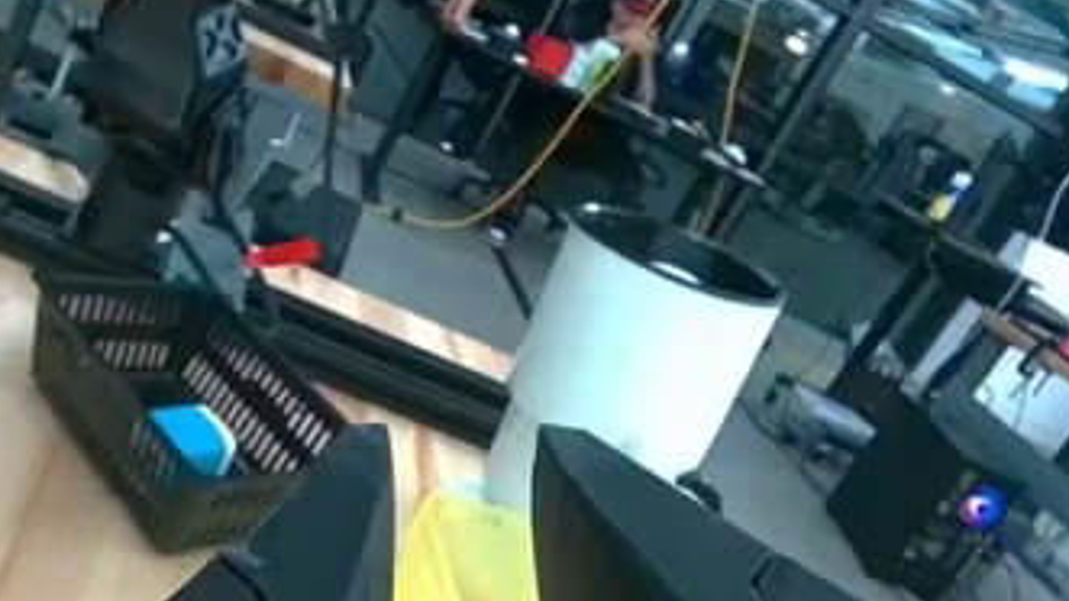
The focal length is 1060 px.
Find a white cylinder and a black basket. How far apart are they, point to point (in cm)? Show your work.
White cylinder: pixel (657, 311), depth ≈ 45.8 cm
Black basket: pixel (146, 344), depth ≈ 54.9 cm
Gap across the image ≈ 24.3 cm
Depth gap = 54.9 - 45.8 = 9.1 cm
Total distance = √(gap across the image² + depth gap²) = √(24.3² + 9.1²) = 25.9 cm
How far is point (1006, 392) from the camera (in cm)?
336.7
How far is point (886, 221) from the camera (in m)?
4.443
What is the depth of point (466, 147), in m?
4.314
